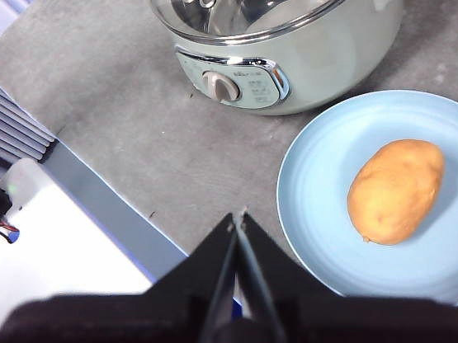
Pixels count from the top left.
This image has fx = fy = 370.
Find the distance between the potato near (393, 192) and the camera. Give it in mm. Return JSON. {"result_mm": 285}
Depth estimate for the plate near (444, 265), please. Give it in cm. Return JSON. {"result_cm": 30.2}
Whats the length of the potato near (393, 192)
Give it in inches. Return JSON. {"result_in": 3.6}
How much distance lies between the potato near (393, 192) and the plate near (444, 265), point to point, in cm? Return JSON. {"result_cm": 7.9}
